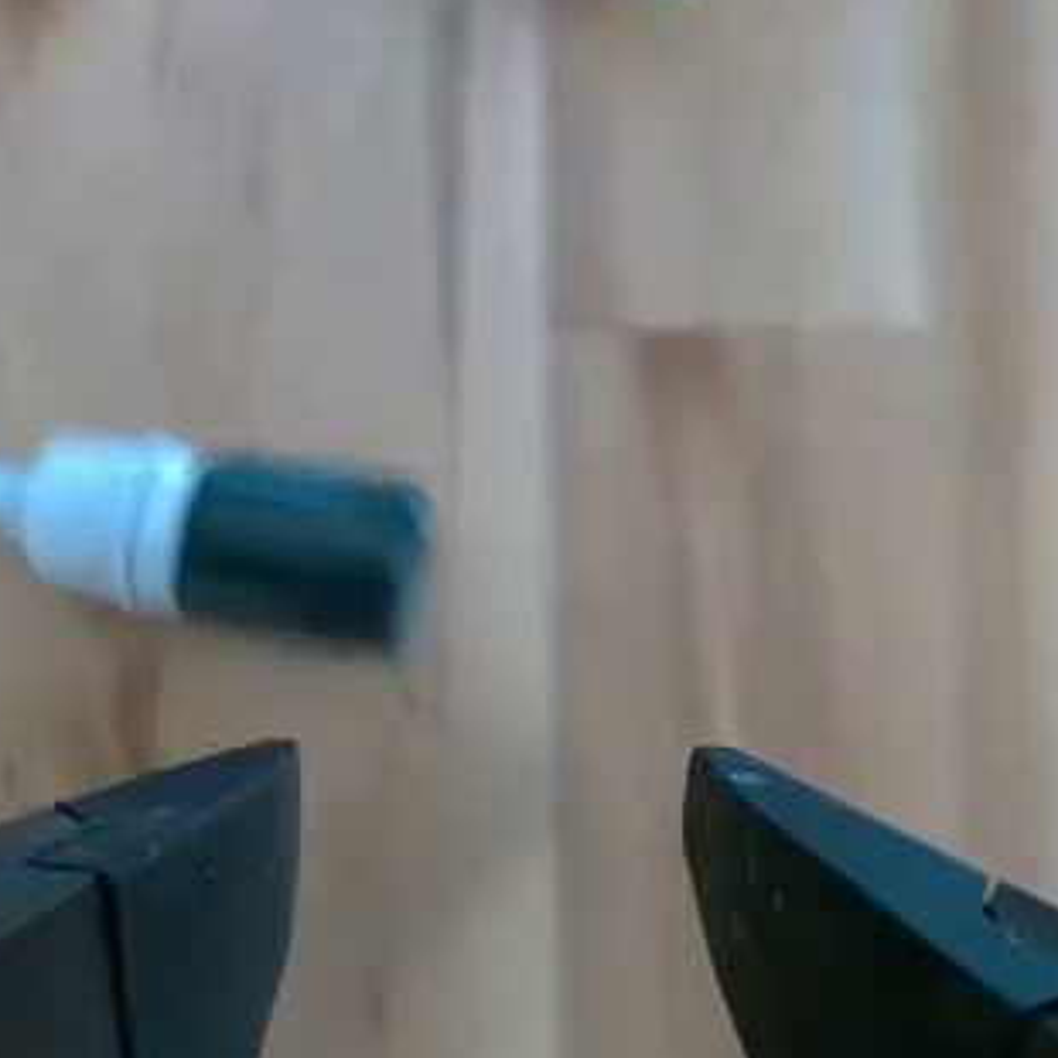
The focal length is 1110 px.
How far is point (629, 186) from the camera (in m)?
0.132
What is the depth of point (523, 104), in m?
0.134
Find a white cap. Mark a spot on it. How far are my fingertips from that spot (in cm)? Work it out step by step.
Where the fingertips would meet: pixel (513, 787), depth ≈ 10.9 cm
White cap: pixel (90, 506), depth ≈ 11.9 cm
Ahead = object depth - fingertip depth = 11.9 - 10.9 = 1.0 cm
Right of the fingertips ≈ -4.4 cm
Down from the fingertips ≈ -2.8 cm
Distance = √(ahead² + right² + down²) = √(1.0² + (-4.4)² + (-2.8)²) = 5.3 cm
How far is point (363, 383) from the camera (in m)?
0.130
